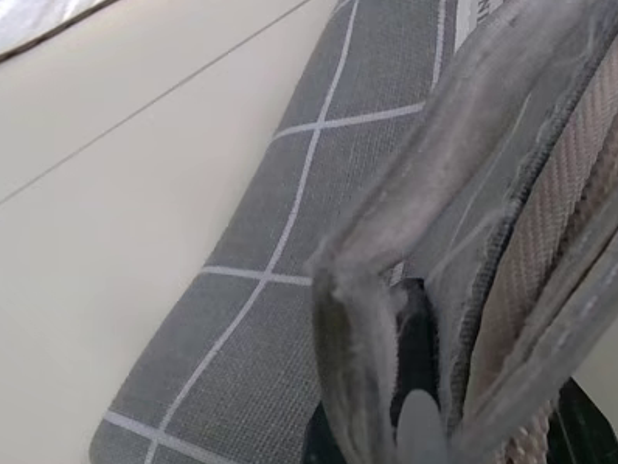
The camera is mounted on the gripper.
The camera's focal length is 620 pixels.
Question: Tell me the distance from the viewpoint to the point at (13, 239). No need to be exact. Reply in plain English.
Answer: It's 21 centimetres away.

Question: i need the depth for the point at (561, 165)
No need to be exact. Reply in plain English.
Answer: Roughly 7 centimetres.

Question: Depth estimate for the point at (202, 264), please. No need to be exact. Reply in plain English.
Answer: The point at (202, 264) sits about 16 centimetres away.

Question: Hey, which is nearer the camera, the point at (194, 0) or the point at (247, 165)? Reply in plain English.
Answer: The point at (247, 165) is the nearer one.

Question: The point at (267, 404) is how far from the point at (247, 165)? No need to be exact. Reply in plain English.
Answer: They're about 9 centimetres apart.

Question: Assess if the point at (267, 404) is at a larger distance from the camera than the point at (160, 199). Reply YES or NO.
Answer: NO

